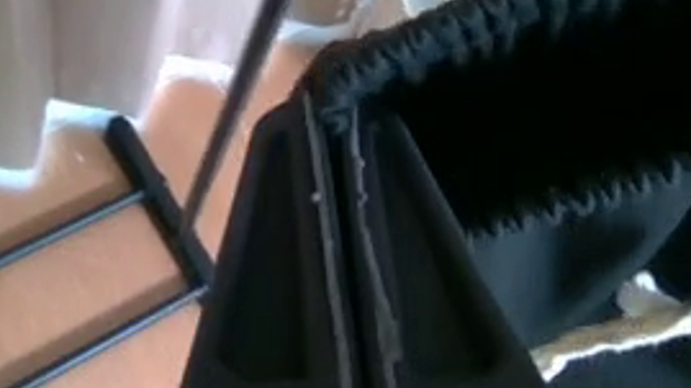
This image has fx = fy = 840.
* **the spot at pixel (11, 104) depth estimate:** 992mm
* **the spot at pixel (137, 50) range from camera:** 1070mm
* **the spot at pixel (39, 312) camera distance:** 1107mm
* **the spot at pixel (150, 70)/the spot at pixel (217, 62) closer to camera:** the spot at pixel (150, 70)
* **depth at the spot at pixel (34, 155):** 1163mm
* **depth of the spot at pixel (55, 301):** 1120mm
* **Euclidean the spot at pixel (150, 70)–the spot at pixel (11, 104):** 205mm
